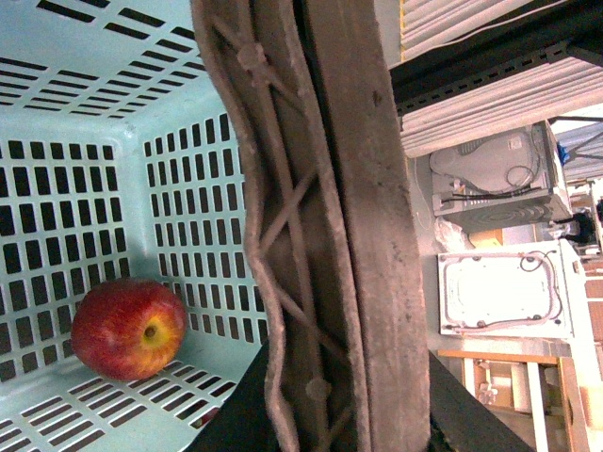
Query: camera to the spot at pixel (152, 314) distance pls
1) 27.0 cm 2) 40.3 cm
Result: 1
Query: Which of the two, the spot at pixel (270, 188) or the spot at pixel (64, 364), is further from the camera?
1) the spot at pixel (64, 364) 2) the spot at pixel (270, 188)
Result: 1
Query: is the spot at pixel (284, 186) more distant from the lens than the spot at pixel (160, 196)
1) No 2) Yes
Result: 1
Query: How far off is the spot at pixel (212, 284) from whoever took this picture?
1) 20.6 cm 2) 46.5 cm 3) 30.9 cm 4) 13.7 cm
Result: 3
